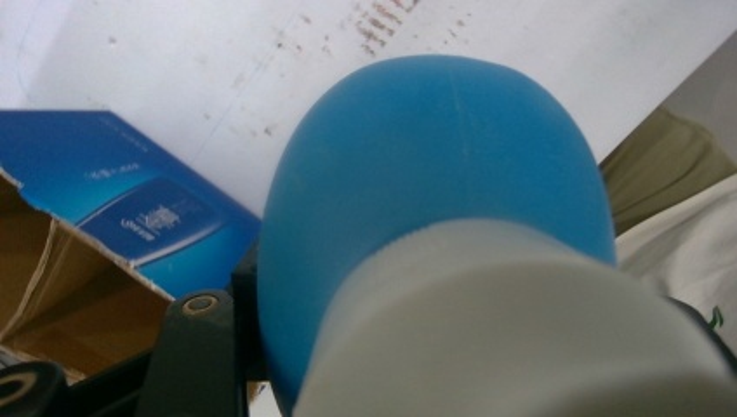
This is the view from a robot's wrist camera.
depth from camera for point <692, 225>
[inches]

About 16.5 inches.

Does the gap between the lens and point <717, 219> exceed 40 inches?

No.

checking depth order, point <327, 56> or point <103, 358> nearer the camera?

Point <103, 358>.

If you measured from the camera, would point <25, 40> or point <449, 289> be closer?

Point <449, 289>.

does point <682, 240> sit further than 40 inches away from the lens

No.

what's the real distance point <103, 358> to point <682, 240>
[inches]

About 22.0 inches.

